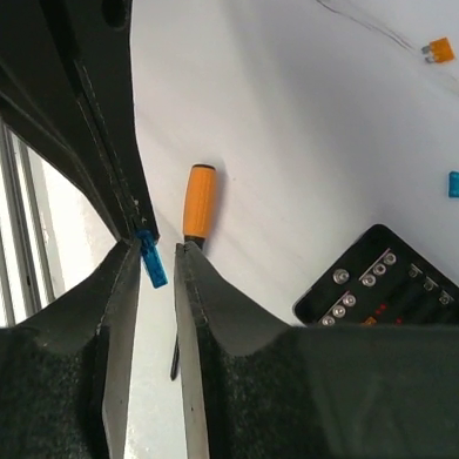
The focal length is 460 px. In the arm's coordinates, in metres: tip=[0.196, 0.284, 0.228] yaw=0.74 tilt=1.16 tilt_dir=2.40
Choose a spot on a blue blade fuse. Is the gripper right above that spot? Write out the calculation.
Blue blade fuse: pixel (150, 255)
Spot straight below the gripper: (212, 292)
Gap right in the image ≈ 0.000 m
Gap up in the image ≈ 0.000 m
Image right, in the arm's axes = (cos(yaw), sin(yaw)) = (cos(0.74), sin(0.74)) = (0.738, 0.674)
Image up, in the arm's axes = (-sin(yaw), cos(yaw)) = (-0.674, 0.738)
Move = gap right × image right + gap up × image up = 0.000 × (0.738, 0.674) + 0.000 × (-0.674, 0.738) = (0.000, 0.000) m
Target = tip + move = (0.196, 0.284) + (0.000, 0.000) = (0.196, 0.284) m
Length of the move = √(0.000² + 0.000²) = 0.000 m
Lined up (within 0.02 m)? 0.000 < 0.02, so yes
